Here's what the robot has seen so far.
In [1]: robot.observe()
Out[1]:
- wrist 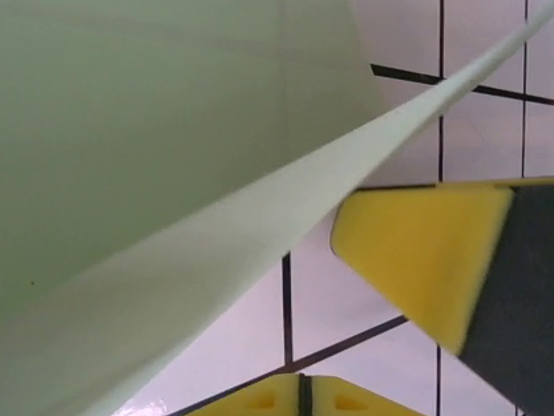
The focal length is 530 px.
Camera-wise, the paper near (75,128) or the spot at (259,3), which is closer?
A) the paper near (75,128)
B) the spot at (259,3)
A)
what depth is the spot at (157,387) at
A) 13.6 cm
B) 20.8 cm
A)
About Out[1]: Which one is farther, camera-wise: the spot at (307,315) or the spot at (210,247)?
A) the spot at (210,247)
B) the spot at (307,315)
B)
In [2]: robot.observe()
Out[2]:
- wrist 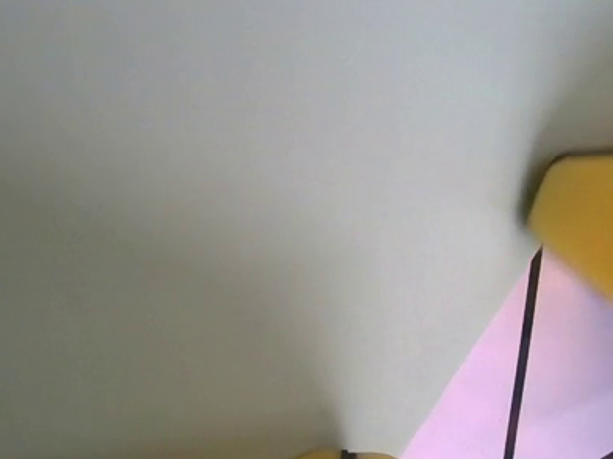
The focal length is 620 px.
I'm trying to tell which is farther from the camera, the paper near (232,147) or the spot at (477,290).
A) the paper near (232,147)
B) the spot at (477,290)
B)
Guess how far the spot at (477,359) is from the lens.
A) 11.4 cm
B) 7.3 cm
A)
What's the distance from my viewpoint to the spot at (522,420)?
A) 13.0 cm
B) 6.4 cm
A)
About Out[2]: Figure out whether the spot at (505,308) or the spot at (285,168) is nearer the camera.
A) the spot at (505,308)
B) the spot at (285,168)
B)
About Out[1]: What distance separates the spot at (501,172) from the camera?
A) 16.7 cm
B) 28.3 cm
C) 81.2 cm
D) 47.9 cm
B)
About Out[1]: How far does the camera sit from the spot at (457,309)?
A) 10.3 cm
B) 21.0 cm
A)
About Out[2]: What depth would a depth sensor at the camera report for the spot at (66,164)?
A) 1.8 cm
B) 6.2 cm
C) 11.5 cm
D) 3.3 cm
B)
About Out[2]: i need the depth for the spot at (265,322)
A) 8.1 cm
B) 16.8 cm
A)
